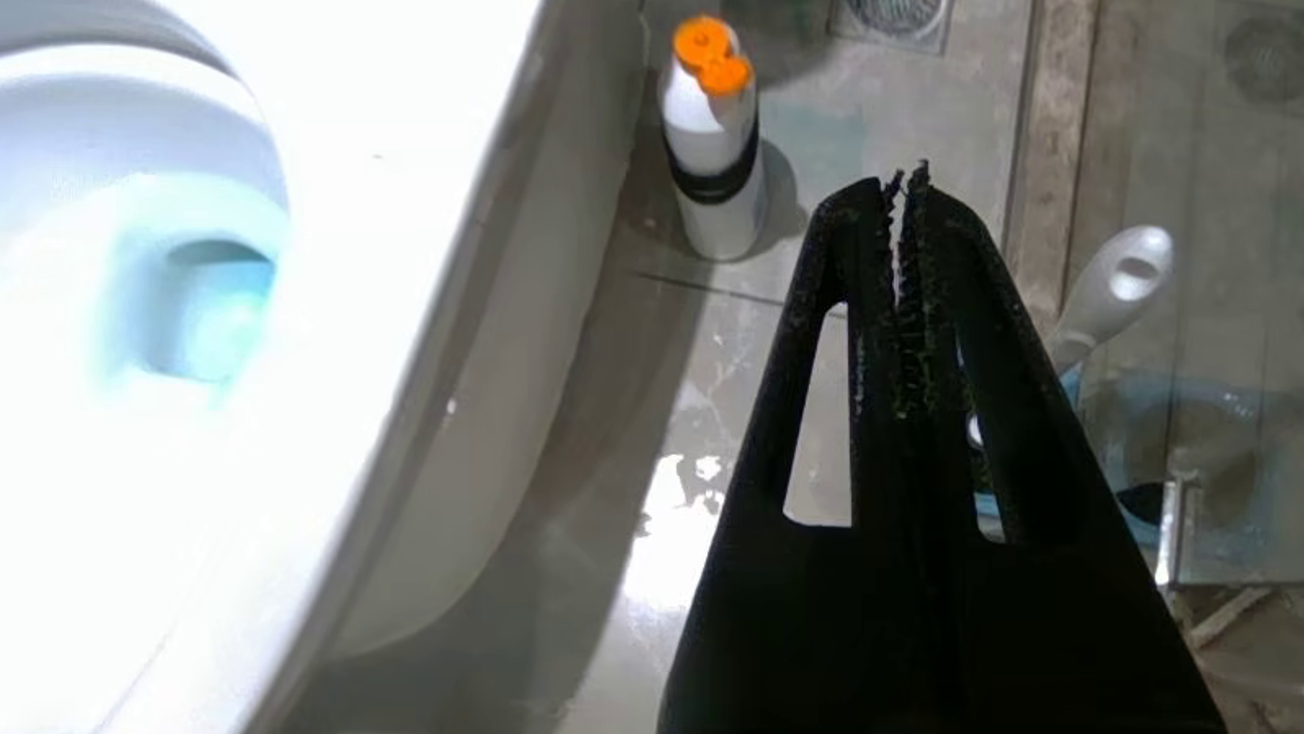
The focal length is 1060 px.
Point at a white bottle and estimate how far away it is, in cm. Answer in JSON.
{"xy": [706, 92], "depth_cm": 58.1}
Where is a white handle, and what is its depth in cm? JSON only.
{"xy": [1128, 272], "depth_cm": 37.4}
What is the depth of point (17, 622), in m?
0.488
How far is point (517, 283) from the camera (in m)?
0.644
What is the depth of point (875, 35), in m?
0.883
